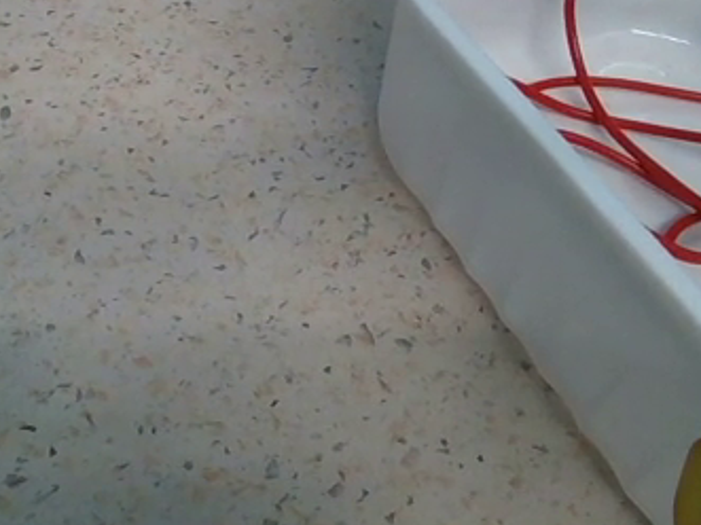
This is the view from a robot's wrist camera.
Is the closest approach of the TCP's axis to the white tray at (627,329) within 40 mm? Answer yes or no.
No.
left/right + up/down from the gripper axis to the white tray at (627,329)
In the gripper's own frame, pointing the fingers straight at the white tray at (627,329) calls for a shift of 6.6 cm right and 2.0 cm down.
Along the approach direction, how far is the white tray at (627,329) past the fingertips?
The forward distance from the fingertips along the approach axis to the white tray at (627,329) is 5.5 cm.
